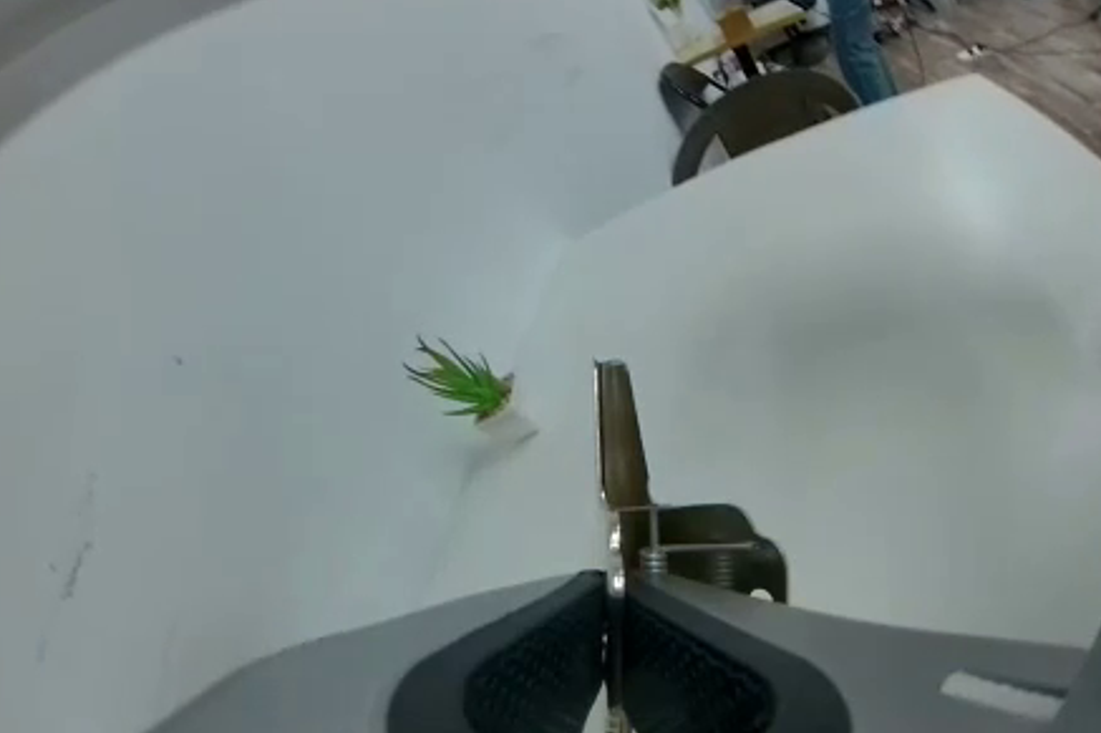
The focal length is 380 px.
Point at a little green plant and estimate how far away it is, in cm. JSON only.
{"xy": [467, 384], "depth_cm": 32.6}
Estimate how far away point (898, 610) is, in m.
0.119
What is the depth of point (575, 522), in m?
0.259
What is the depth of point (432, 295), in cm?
39.8
